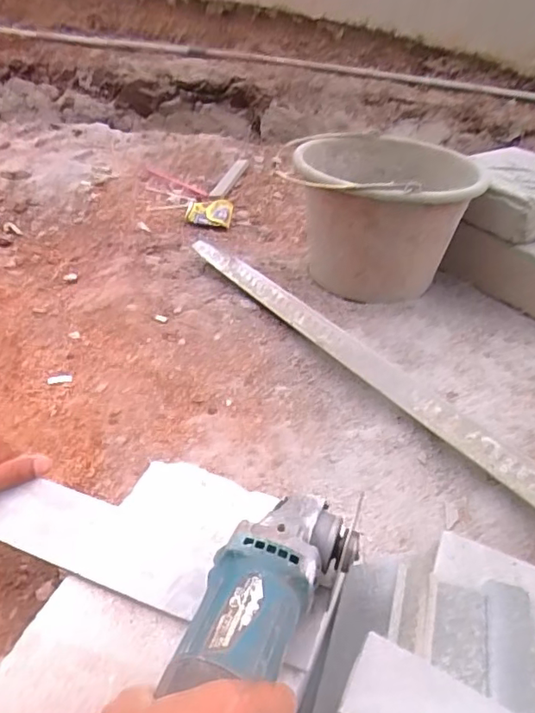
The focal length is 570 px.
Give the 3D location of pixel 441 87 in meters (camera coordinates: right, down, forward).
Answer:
(0.638, -0.986, 2.081)

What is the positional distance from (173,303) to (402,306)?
1.157 ft

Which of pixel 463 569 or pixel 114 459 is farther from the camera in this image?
pixel 114 459

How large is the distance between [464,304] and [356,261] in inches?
8.55

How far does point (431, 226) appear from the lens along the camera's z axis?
30.57 inches

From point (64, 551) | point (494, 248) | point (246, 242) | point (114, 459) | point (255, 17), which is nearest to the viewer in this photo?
point (64, 551)

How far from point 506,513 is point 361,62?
2.005 meters

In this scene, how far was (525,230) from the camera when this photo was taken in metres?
0.829

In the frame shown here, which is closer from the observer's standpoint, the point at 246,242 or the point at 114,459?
the point at 114,459

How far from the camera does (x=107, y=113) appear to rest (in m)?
2.208

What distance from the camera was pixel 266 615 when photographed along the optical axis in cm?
33.8

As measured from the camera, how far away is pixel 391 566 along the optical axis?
0.464 m

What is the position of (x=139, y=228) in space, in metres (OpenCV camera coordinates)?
(-0.255, -0.255, 1.131)

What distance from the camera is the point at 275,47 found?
84.66 inches

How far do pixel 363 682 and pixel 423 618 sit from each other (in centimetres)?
7.7

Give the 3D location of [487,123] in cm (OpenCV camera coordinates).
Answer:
(77.8, -82.4, 200.3)

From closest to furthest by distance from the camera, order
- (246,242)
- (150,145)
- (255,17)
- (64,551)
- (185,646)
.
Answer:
(185,646) → (64,551) → (246,242) → (150,145) → (255,17)

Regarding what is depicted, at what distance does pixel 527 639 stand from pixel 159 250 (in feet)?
2.688

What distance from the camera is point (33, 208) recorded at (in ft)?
3.922

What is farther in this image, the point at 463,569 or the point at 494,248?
the point at 494,248

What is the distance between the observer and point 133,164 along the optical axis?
56.71 inches

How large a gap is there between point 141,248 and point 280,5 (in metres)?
1.417

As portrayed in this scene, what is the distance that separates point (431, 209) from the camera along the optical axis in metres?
0.753
